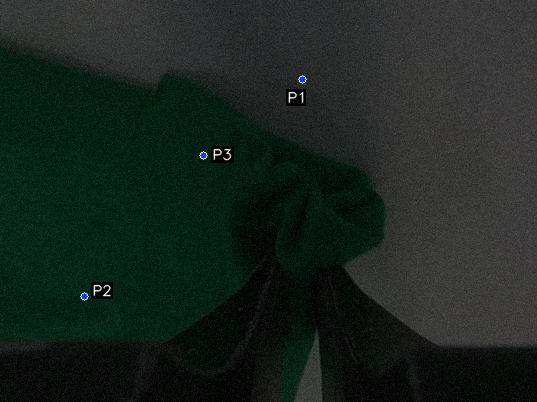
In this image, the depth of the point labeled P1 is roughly 0.138m.
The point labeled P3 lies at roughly 0.154m from the camera.
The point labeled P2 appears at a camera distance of 0.204m.
